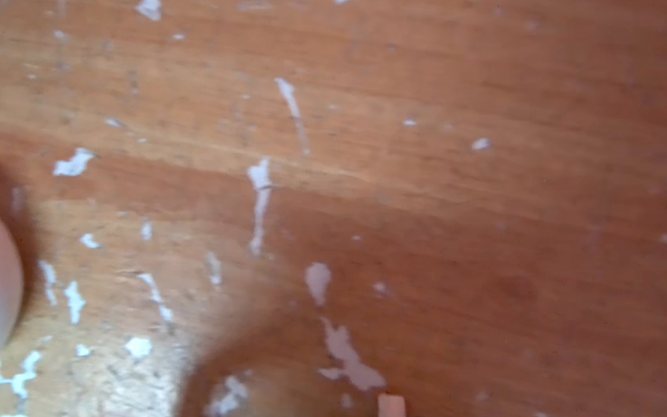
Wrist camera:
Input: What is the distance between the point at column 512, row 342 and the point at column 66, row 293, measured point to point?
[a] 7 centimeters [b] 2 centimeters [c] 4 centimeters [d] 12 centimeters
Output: [d] 12 centimeters
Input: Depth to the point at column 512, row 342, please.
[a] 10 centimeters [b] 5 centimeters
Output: [a] 10 centimeters
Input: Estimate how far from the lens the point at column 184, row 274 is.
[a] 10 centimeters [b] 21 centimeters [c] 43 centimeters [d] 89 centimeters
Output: [a] 10 centimeters
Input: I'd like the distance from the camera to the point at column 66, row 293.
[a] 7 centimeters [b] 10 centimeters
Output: [b] 10 centimeters
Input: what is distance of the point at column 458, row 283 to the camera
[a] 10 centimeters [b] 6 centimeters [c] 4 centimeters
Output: [a] 10 centimeters
